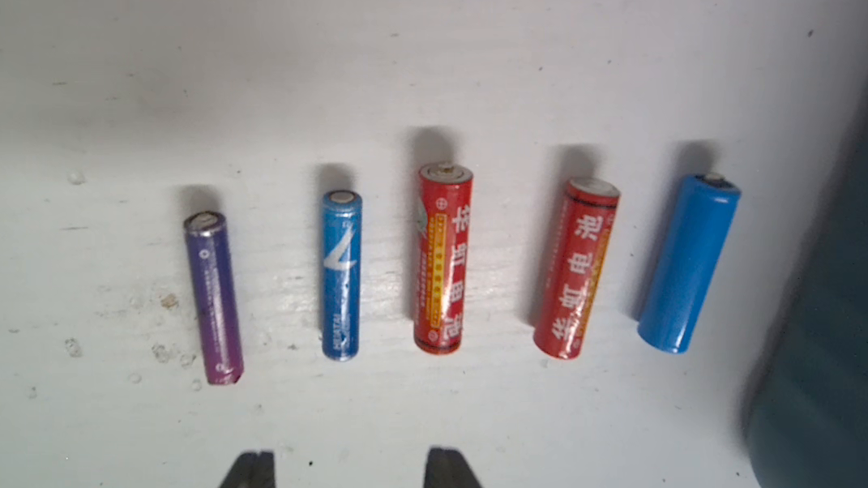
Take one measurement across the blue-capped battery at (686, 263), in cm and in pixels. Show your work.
Actual size ≈ 5.0 cm
Edge pixels: (659, 348), (715, 174)
Size in the image = sqrt((715 - 659)^2 + (348 - 174)^2) = 183 px
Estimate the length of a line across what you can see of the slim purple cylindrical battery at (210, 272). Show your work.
Actual size ≈ 4.3 cm
Edge pixels: (203, 211), (224, 384)
Size in the image = sqrt((224 - 203)^2 + (384 - 211)^2) = 174 px
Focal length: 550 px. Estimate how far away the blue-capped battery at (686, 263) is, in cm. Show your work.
Depth = focal length * actual size / size in the image = 550 * 5.0 / 183 = 15.0 cm
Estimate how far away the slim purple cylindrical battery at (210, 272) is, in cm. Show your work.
Depth = focal length * actual size / size in the image = 550 * 4.3 / 174 = 13.6 cm
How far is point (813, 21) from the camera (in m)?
0.14
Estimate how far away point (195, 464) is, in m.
0.16
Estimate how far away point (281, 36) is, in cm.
12.4
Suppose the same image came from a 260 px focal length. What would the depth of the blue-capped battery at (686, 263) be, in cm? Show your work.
Depth = focal length * actual size / size in the image = 260 * 5.0 / 183 = 7.1 cm
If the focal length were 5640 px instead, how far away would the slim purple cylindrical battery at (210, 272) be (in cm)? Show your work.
Depth = focal length * actual size / size in the image = 5640 * 4.3 / 174 = 139.4 cm
